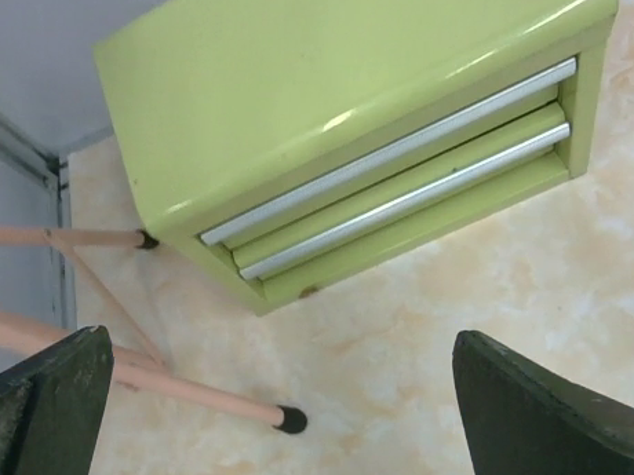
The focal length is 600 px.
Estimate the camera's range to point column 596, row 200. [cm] 45.0 cm
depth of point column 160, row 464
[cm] 46.3 cm
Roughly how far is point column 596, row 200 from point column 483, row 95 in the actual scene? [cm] 16.8 cm
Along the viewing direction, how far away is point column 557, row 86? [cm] 38.1 cm
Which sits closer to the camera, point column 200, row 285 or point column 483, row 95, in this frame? point column 483, row 95
